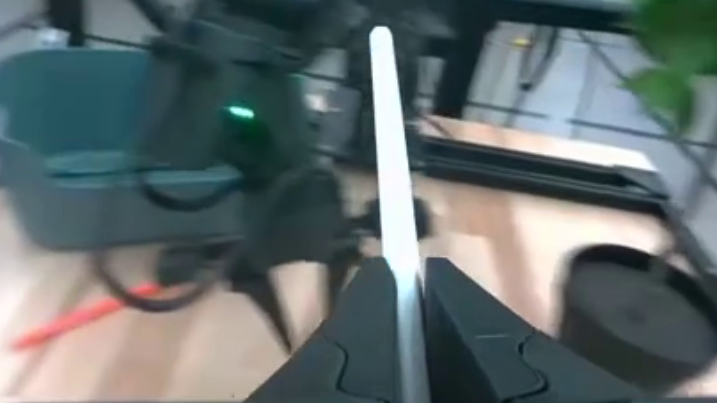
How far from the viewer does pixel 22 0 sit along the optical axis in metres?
3.325

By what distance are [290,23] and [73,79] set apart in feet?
1.093

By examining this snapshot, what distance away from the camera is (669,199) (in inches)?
28.52

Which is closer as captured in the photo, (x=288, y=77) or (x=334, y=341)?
(x=334, y=341)

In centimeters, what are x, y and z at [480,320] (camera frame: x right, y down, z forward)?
(1.7, 1.6, 8.0)

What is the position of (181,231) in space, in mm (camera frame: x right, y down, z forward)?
(-162, 27, 527)

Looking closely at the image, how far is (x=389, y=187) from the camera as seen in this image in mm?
124

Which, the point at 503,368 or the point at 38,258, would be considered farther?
the point at 38,258

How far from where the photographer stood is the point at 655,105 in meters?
0.300

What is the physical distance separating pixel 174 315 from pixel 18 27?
10.491 ft

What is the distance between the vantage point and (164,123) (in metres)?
0.301

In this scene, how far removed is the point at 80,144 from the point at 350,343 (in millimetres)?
606

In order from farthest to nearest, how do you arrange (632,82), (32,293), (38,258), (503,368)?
(38,258)
(32,293)
(632,82)
(503,368)

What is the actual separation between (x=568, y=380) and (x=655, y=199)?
2.429 ft

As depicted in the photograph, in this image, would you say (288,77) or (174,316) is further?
(174,316)

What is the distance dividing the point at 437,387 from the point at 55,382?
388 mm

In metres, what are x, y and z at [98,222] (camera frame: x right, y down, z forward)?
(-0.221, 0.018, 0.485)

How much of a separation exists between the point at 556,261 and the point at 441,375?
554 mm

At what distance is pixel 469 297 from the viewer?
0.088m

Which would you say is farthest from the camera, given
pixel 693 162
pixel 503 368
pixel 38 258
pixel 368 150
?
pixel 693 162

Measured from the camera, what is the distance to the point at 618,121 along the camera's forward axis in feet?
10.726

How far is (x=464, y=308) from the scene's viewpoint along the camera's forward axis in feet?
0.276

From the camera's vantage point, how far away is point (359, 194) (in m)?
0.647
